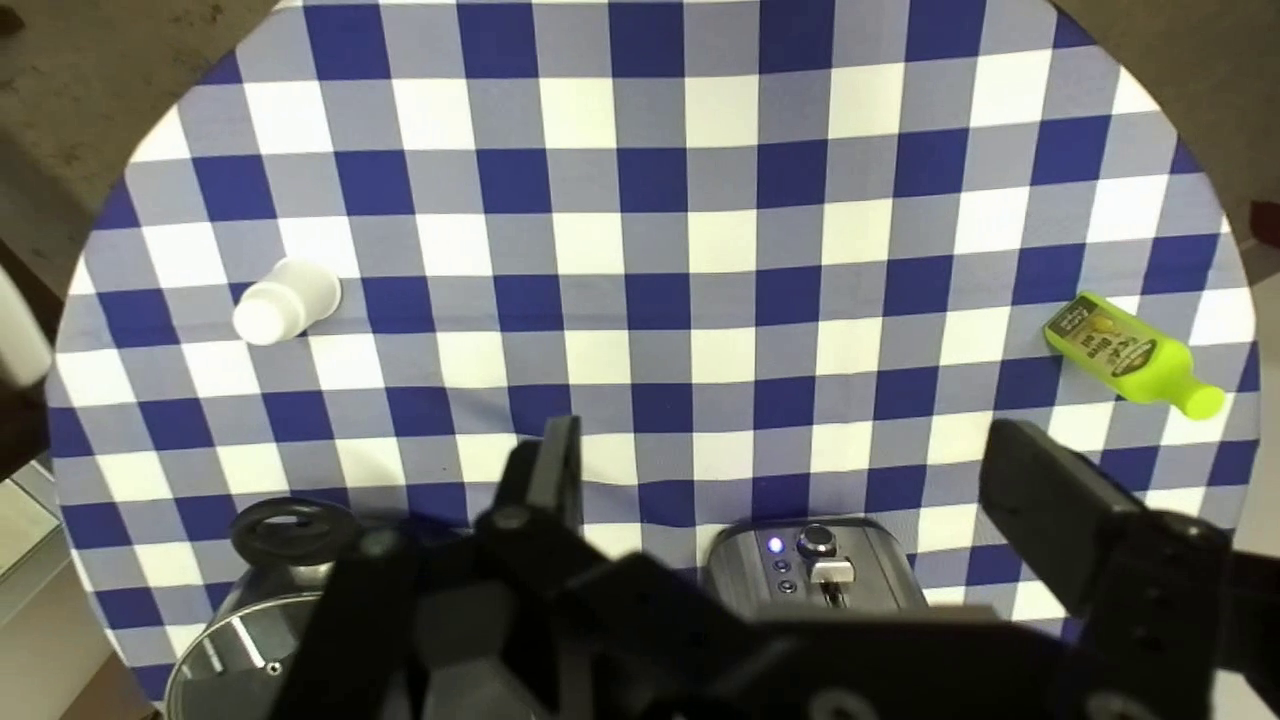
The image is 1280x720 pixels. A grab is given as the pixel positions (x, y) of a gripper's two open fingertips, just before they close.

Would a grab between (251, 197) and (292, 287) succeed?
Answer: No

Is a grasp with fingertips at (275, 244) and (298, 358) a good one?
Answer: Yes

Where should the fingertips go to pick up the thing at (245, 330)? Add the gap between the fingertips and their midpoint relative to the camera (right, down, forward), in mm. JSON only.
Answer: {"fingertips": [[253, 265], [321, 336]], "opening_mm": 58, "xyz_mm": [-221, -38, 462]}

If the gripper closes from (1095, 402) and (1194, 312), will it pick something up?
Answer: No

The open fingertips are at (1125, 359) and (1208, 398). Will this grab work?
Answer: Yes

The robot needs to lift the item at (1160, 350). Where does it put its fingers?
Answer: [[1118, 418], [1214, 327]]

